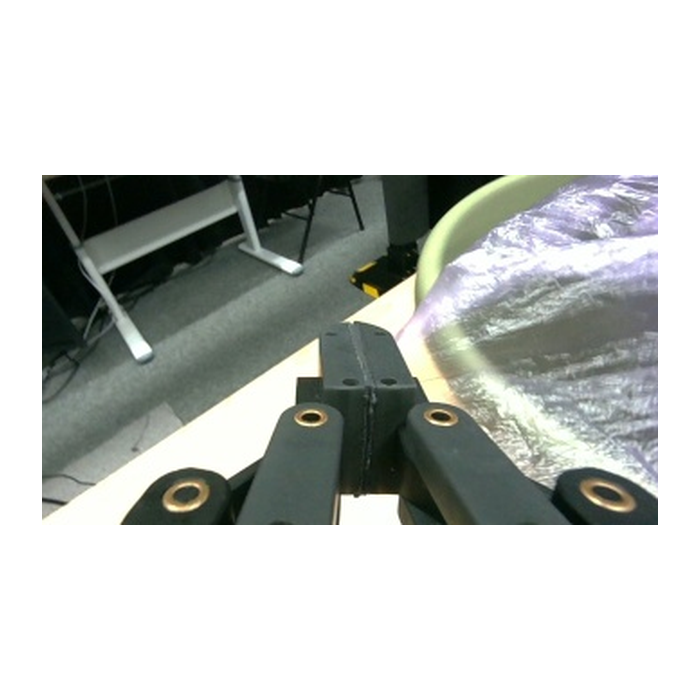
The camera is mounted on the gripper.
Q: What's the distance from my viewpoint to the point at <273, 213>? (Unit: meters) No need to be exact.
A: 2.3 m or so.
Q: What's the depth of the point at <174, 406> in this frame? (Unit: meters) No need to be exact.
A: Somewhere near 1.3 m.
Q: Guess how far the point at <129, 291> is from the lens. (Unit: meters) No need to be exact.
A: 1.8 m, roughly.
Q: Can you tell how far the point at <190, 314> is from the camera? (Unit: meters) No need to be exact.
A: Roughly 1.7 m from the viewpoint.
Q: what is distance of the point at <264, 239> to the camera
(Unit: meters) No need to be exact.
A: Approximately 2.2 m.
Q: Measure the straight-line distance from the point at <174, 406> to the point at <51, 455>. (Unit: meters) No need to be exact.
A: I'd say 0.4 m.
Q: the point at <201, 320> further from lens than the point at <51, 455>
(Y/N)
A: Y
